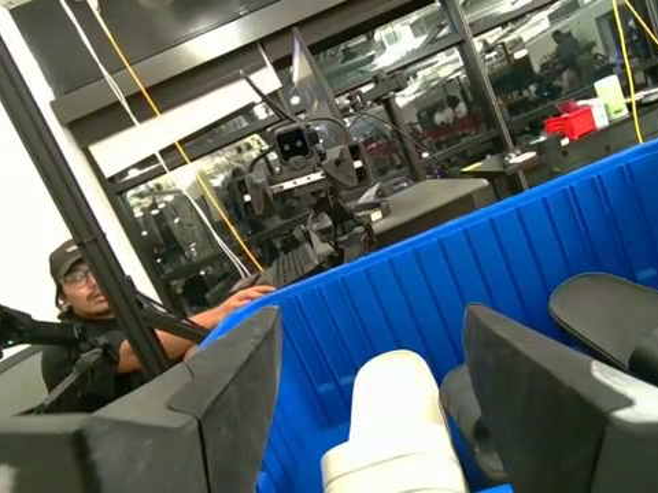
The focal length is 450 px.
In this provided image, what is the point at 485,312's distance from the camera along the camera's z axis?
0.098 m

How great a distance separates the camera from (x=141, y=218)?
149.60 inches

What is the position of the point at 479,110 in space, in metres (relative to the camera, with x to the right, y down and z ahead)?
(1.401, -1.271, 4.116)

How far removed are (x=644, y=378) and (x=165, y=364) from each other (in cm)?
64.0

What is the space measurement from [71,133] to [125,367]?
355.8 centimetres

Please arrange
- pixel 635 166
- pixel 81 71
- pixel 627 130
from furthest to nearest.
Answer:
pixel 81 71, pixel 627 130, pixel 635 166

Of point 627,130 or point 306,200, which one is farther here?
point 627,130

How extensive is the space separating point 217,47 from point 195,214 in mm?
1388

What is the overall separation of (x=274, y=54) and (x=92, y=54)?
1.439 m

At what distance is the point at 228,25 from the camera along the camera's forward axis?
142.82 inches

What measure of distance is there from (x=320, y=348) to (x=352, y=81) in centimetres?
395.3

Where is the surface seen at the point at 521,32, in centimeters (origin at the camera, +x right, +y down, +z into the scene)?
(175.3, -195.2, 399.0)

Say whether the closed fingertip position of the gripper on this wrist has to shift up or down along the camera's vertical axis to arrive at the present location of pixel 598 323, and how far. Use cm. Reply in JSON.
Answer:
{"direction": "down", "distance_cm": 4.5}

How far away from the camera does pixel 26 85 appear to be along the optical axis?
2.211 feet

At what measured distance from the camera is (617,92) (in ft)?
7.981

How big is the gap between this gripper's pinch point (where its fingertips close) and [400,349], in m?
0.401

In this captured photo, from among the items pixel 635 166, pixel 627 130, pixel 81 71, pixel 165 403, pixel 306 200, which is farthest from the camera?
pixel 81 71

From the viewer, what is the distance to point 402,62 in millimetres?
4053

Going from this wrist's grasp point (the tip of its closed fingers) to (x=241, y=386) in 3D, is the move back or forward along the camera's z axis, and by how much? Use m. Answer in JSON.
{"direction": "back", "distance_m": 0.035}

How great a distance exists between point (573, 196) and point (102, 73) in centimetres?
397.1

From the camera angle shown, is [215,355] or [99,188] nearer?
[215,355]

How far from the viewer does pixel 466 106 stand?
4114mm

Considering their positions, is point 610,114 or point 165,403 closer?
point 165,403

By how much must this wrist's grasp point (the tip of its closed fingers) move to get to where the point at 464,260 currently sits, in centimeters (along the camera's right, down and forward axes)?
(13.6, -0.3, 37.7)

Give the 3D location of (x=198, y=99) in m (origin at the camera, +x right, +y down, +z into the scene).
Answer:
(-1.084, -1.223, 3.701)

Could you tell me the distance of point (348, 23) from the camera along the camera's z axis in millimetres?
3876

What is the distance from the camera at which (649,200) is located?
0.471 m
